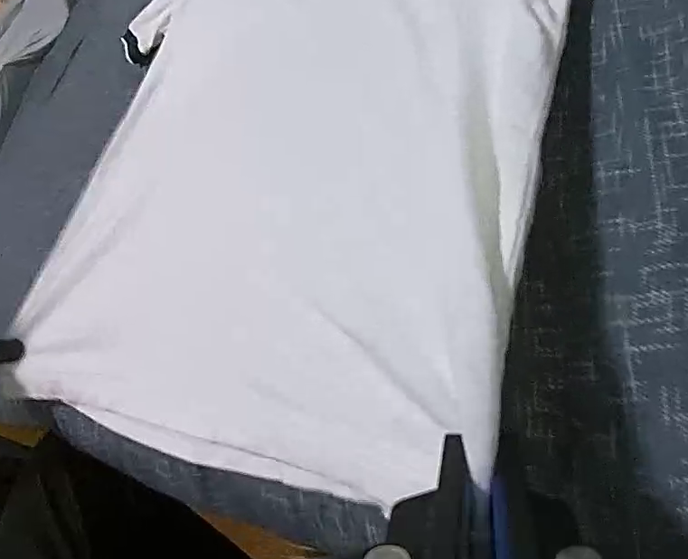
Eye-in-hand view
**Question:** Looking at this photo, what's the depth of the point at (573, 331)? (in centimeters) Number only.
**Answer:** 15.6

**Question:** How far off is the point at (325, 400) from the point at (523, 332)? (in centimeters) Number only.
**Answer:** 7.4

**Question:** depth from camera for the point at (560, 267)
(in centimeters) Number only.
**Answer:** 16.8

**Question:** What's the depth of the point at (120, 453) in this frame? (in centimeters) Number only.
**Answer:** 30.8

